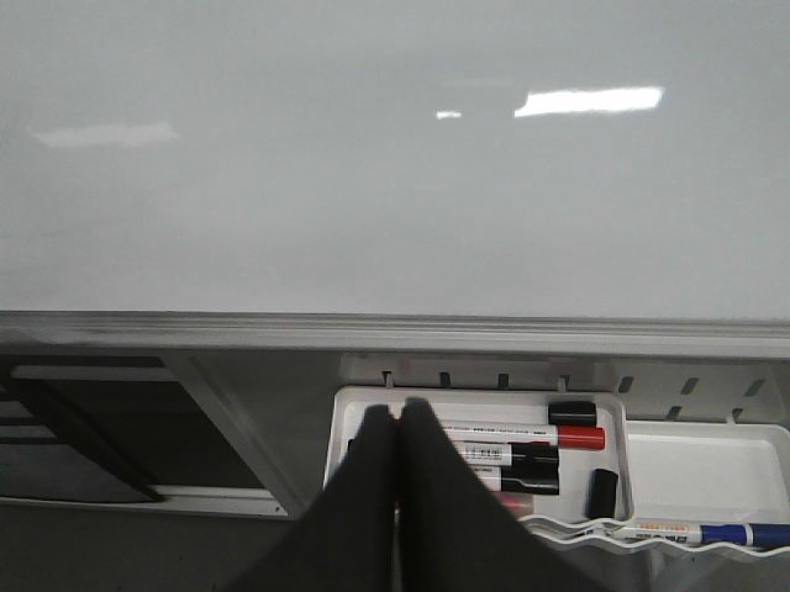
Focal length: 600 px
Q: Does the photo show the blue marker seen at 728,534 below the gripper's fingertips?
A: Yes.
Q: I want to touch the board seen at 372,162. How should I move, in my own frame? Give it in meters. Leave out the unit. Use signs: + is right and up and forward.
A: (-0.011, 0.026, 0.177)
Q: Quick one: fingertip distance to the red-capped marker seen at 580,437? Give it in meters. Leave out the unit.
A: 0.316
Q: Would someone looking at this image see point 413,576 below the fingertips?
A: Yes.
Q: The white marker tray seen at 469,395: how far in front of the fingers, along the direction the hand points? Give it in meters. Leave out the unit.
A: 0.268
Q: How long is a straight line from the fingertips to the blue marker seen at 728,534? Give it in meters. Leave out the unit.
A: 0.373
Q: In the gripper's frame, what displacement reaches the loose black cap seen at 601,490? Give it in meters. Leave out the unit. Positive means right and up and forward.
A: (0.130, -0.187, 0.213)
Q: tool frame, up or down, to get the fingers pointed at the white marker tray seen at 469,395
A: down
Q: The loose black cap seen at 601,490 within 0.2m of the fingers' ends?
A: No.
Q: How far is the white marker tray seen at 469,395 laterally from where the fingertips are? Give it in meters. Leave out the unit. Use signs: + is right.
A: 0.052
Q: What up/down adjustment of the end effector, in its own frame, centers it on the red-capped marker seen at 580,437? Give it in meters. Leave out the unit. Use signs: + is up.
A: -0.166
